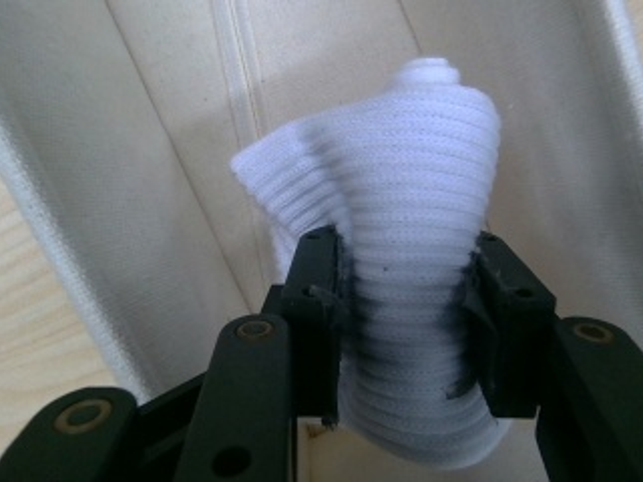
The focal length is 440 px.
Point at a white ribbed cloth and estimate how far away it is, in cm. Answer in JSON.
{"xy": [406, 250], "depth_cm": 9.2}
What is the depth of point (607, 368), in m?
0.06
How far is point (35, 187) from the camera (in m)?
0.07
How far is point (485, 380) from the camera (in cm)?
8.3
